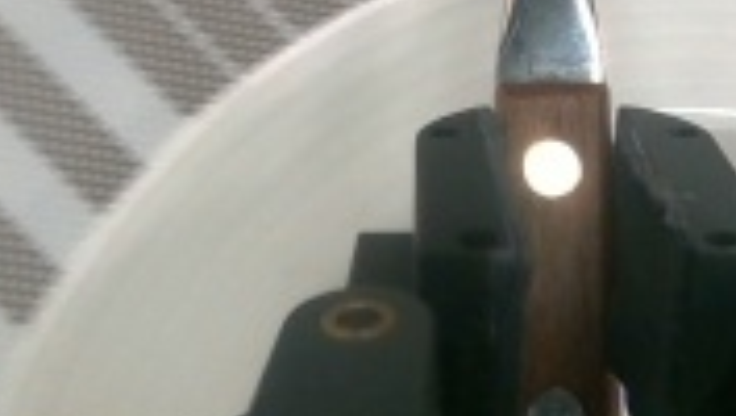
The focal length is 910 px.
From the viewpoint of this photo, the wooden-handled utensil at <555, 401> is 9.5 centimetres away.
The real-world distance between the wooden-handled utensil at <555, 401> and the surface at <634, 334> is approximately 1.2 centimetres.
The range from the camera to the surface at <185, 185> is 13.0 centimetres.
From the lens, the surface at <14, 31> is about 18.0 centimetres away.
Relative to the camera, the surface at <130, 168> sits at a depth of 17.2 centimetres.
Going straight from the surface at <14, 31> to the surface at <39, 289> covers 4.9 centimetres.
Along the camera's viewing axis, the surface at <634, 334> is 9.0 centimetres out.
